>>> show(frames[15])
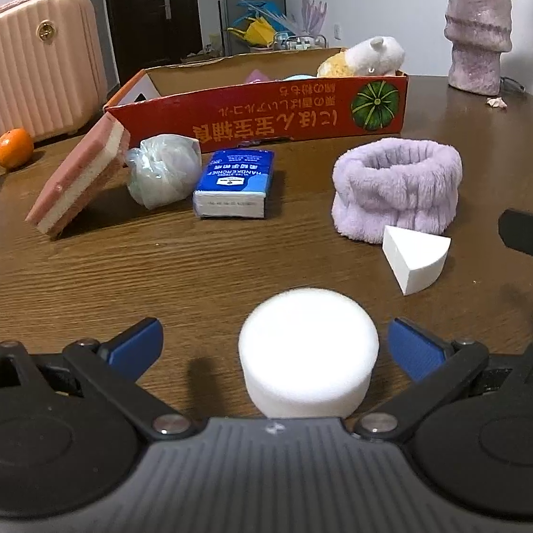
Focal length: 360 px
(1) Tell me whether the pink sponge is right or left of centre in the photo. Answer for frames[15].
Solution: Left
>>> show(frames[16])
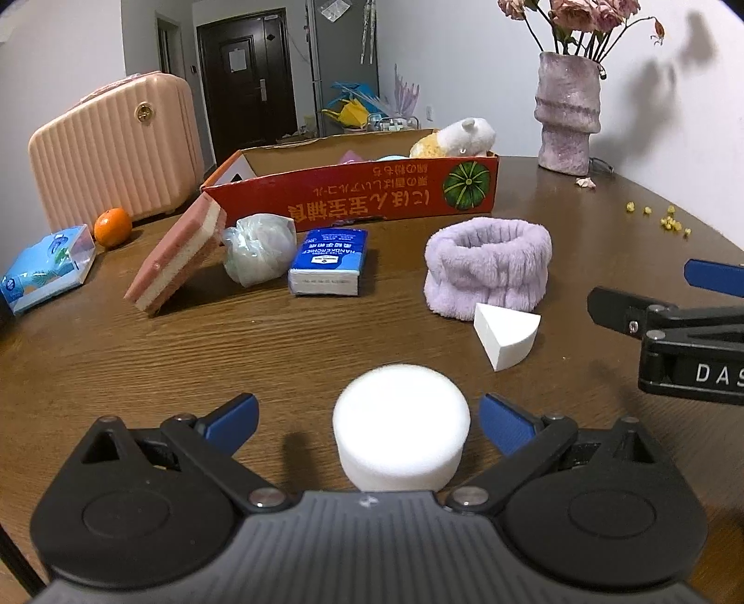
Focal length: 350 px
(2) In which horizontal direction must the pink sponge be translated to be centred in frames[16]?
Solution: Right
